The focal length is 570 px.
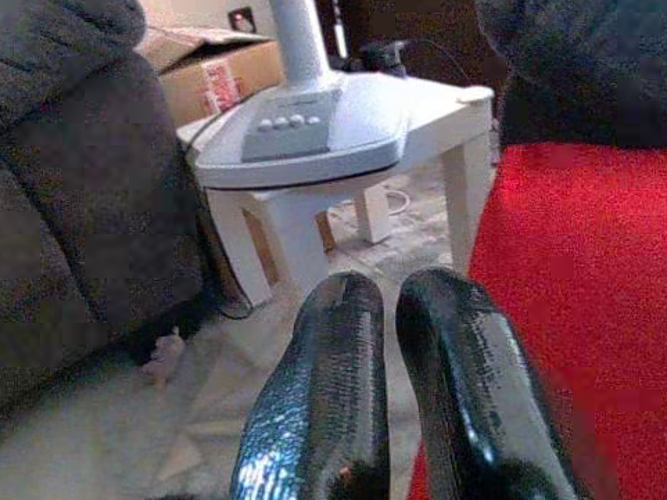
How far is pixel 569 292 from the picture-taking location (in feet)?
0.87

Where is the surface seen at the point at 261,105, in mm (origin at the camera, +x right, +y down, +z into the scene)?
(-90, -178, 700)

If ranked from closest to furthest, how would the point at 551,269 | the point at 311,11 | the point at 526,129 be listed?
the point at 551,269 → the point at 526,129 → the point at 311,11

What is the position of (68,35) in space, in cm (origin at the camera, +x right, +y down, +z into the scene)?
(-32.5, -26.4, 69.9)

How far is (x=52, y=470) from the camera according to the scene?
32.28 inches

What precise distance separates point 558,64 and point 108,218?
682 millimetres

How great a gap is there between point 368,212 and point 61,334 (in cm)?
55.8

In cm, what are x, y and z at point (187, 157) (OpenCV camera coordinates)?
(-21.6, -13.8, 84.2)

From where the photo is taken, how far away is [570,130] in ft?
1.13

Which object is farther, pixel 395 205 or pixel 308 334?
pixel 395 205

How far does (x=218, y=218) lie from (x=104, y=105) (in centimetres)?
23.4

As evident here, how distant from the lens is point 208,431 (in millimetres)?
813

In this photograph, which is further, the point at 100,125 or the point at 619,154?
the point at 100,125

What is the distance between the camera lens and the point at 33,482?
0.81 meters

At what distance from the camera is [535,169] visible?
12.41 inches

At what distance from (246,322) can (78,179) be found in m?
0.36

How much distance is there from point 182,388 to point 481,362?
88.6 centimetres

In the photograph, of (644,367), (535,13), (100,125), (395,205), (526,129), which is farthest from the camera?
(395,205)

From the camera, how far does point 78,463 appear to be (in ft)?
2.69

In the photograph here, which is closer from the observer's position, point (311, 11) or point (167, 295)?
point (311, 11)

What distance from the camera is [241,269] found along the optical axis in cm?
94.8

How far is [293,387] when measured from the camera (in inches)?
2.55

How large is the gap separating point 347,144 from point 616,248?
377mm
